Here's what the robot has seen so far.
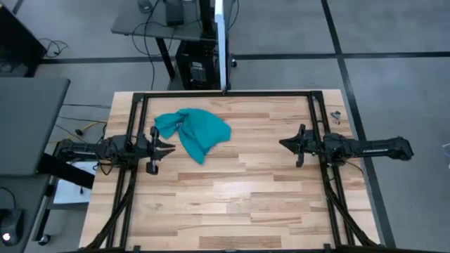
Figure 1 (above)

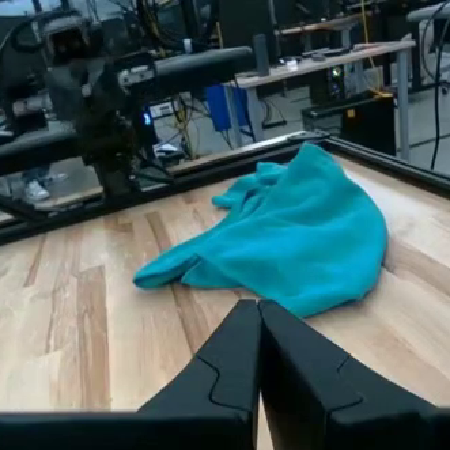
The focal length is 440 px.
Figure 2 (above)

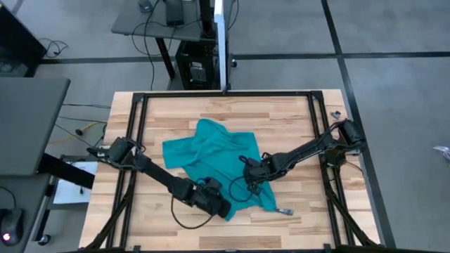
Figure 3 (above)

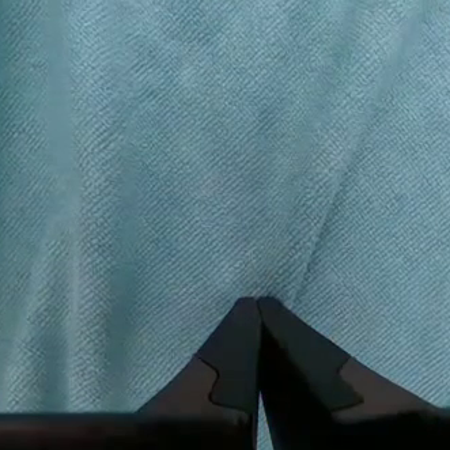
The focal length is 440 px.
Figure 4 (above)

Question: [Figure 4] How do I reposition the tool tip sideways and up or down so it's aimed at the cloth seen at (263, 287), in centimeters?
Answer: For a straight-on approach to the cloth seen at (263, 287), shift the end effector 0.1 cm to the left and 0.8 cm up.

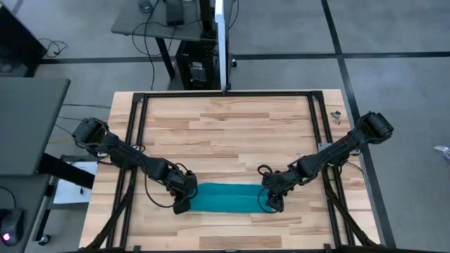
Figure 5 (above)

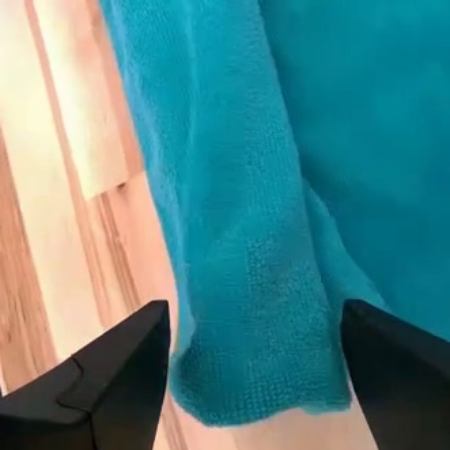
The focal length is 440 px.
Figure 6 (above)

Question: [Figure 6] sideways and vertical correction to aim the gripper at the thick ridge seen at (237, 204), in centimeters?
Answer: Along its own axes, the gripper should go toward the thick ridge seen at (237, 204) by 0.7 cm to the left and 2.6 cm up.

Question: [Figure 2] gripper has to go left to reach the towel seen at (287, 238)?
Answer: No

